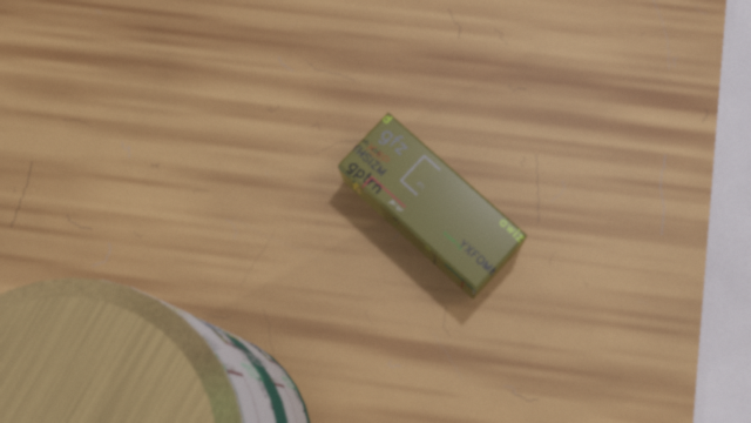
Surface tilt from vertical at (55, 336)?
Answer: Approximately 90 degrees
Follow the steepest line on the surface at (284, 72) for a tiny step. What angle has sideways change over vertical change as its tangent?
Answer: Approximately 90 degrees
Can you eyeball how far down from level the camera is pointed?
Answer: Approximately 78 degrees
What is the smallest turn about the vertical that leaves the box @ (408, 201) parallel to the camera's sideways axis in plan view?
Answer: Approximately 43 degrees
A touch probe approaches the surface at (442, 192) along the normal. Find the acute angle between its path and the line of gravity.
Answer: Approximately 0 degrees
